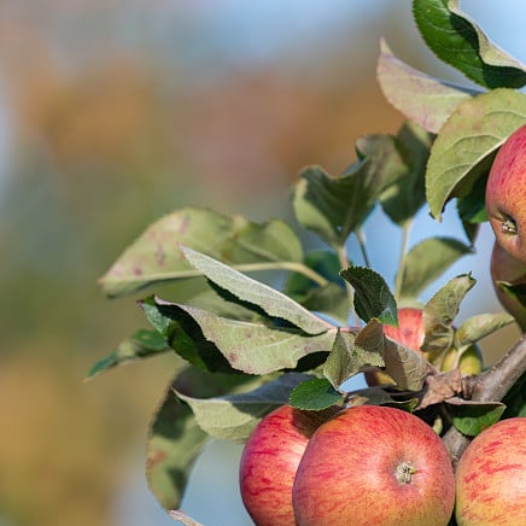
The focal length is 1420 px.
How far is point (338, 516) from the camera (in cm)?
52.7
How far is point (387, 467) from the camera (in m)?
0.532
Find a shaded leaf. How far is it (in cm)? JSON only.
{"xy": [256, 293], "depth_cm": 57.2}
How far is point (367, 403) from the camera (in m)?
0.560
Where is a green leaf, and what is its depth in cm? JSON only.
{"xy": [204, 239], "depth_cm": 70.1}
